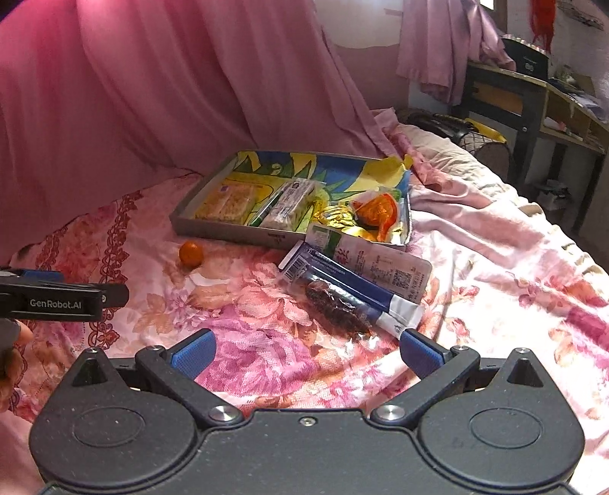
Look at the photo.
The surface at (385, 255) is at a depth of 31.3 centimetres.
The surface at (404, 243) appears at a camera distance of 33.7 centimetres.
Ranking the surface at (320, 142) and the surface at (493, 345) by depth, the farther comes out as the surface at (320, 142).
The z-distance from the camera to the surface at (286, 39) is 52.9 centimetres.
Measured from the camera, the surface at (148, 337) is 27.8 centimetres away.
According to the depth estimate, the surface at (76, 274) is 34.0 centimetres from the camera.
